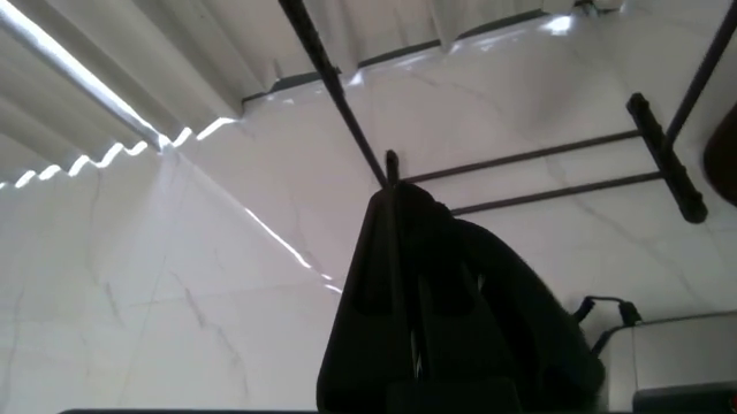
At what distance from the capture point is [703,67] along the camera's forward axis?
0.738 m

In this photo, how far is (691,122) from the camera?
38.84 inches

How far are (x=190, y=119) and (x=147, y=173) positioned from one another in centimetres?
31.3

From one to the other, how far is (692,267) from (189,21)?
5.546ft

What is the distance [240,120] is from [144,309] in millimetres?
847

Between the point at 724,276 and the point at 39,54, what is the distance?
213.5 centimetres

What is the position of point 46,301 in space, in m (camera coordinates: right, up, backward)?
(-1.266, -0.369, -1.465)

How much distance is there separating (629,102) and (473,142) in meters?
0.438

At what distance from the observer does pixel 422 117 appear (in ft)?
4.289

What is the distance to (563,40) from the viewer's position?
1276 mm

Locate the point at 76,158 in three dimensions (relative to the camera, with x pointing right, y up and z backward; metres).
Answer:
(-1.429, 0.253, -1.825)

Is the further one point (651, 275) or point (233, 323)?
point (233, 323)

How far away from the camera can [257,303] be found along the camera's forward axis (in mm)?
1151

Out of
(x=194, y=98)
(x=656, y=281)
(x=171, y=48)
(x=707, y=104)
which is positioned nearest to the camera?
(x=656, y=281)

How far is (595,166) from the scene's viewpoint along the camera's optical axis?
1.013 metres

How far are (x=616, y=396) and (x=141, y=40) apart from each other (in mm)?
1686

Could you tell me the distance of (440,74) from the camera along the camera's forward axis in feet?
4.554

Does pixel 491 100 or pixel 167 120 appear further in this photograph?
pixel 167 120

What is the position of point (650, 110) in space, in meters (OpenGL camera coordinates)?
(0.778, 0.269, -1.006)

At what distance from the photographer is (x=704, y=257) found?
0.825 meters

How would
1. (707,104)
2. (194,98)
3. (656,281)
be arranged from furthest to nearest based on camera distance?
(194,98)
(707,104)
(656,281)

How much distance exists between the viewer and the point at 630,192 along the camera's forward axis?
3.104ft

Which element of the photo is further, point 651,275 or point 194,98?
point 194,98
